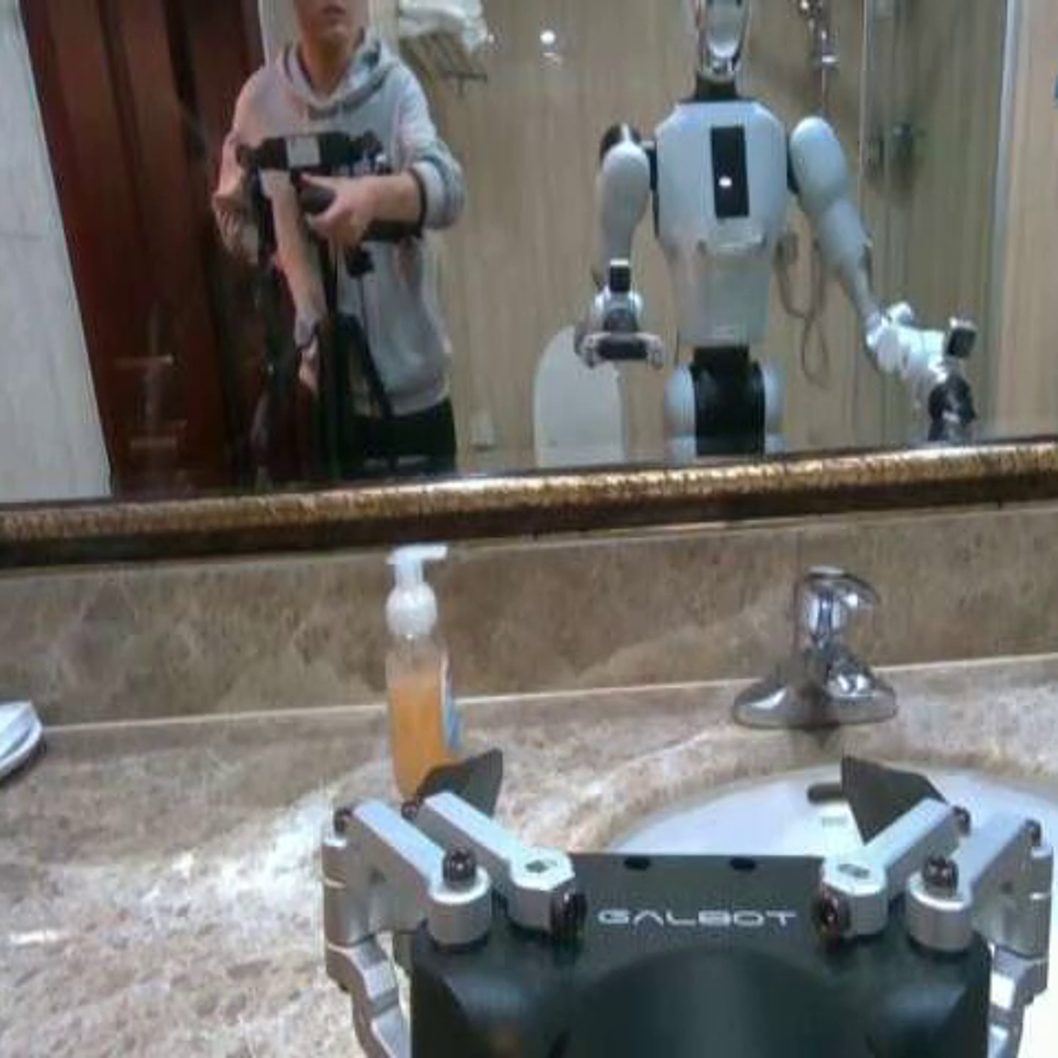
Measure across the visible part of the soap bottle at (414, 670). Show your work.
True size ≈ 4.8 cm
Endpoints: (386, 672), (447, 669)
Size in the image = √((447 - 386)² + (672 - 669)²) = 61 px
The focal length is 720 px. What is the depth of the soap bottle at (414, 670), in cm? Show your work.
Depth = focal length × true size / size in the image = 720 × 4.8 / 61 = 56.7 cm
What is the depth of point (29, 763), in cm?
62.3
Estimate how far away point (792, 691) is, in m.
0.663
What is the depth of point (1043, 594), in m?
0.739
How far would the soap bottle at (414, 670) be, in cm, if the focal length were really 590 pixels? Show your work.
Depth = focal length × true size / size in the image = 590 × 4.8 / 61 = 46.4 cm
